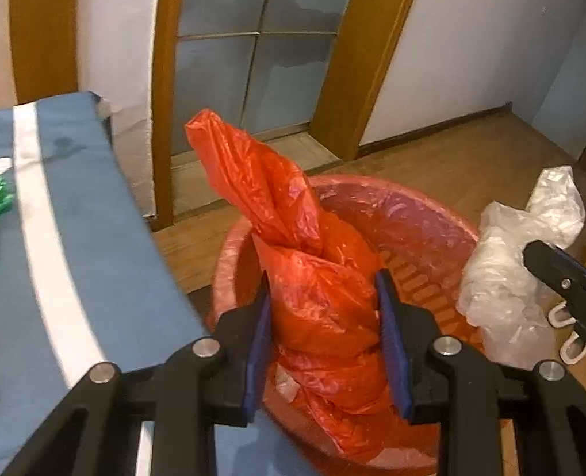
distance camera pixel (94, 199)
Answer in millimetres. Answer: 257 millimetres.
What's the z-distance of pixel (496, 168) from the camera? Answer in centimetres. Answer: 213.2 centimetres.
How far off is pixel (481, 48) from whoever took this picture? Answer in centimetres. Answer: 184.6 centimetres.
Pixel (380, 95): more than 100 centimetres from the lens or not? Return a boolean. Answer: True
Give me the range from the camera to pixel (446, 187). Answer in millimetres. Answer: 1808 millimetres.
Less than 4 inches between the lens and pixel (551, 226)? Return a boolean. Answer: False
